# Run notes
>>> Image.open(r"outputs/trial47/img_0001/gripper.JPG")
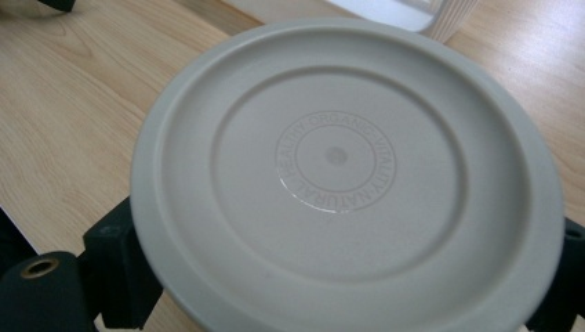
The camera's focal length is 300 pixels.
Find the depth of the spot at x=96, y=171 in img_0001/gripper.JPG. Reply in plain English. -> Depth: 17.2 cm.
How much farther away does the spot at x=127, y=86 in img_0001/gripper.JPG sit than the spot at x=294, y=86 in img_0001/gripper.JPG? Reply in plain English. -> By about 12.2 cm.
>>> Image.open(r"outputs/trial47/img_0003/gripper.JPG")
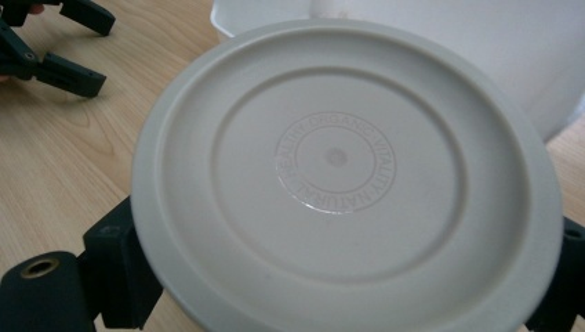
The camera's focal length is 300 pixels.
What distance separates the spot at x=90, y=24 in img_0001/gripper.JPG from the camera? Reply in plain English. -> About 25.0 cm from the camera.
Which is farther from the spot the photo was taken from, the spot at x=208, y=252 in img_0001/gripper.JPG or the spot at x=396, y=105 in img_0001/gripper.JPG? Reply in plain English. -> The spot at x=396, y=105 in img_0001/gripper.JPG sits farther back.
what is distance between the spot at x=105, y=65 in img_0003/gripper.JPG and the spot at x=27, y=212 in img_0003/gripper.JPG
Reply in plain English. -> It's about 14.9 cm.
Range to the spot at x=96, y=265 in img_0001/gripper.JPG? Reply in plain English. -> The camera is 6.5 cm from the spot at x=96, y=265 in img_0001/gripper.JPG.
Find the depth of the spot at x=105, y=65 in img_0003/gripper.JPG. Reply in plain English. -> Its depth is about 27.5 cm.
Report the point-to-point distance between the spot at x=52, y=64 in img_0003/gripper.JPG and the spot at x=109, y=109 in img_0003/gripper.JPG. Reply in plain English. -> They're about 4.6 cm apart.
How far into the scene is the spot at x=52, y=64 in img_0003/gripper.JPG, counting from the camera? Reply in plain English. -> It's roughly 21.5 cm from the lens.
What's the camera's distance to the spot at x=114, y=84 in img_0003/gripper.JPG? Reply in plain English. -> It's roughly 25.9 cm from the lens.
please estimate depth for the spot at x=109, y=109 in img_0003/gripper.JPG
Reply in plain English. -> It's about 24.1 cm away.
